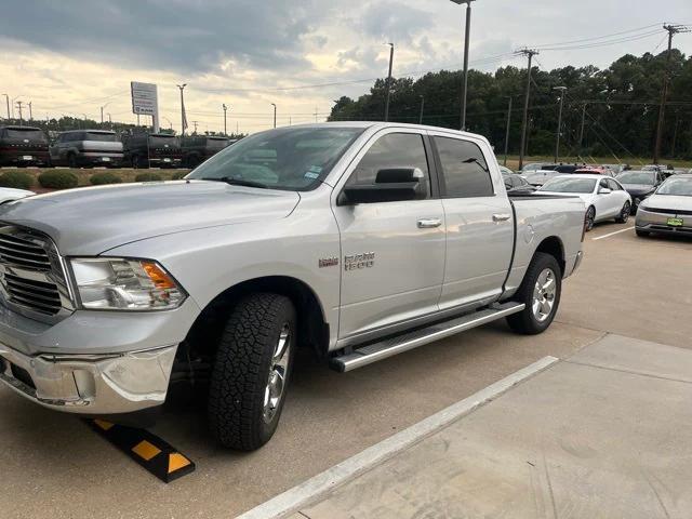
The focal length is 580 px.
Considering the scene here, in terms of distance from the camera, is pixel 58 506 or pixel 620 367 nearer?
pixel 58 506

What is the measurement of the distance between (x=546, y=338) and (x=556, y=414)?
1944 millimetres

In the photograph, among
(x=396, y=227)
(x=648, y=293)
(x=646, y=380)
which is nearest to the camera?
(x=396, y=227)

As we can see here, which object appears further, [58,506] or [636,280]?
[636,280]

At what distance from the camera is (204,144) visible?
26844 mm

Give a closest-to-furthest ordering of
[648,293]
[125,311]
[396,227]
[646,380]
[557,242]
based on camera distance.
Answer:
1. [125,311]
2. [396,227]
3. [646,380]
4. [557,242]
5. [648,293]

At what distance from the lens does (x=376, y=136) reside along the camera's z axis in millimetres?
3947

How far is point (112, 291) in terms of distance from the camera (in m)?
2.63

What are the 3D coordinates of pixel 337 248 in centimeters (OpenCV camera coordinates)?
(-5, -7, 344)

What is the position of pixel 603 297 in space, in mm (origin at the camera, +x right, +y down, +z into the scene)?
(3404, 507, 7641)

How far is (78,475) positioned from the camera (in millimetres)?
2975

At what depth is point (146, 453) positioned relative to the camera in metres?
3.17

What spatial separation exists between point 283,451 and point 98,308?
1.34m

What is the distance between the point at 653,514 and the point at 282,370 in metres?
2.04

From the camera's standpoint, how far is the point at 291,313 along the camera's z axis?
3.26 meters

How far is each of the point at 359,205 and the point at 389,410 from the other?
1.40 m

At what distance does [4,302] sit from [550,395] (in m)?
3.58

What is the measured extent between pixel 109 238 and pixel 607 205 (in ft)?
50.9

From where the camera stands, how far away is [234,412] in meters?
3.01

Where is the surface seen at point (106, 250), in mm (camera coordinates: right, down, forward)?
(-1082, -42, 2615)

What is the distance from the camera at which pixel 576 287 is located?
27.2 ft

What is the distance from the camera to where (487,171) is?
199 inches

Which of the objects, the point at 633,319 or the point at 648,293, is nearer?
the point at 633,319
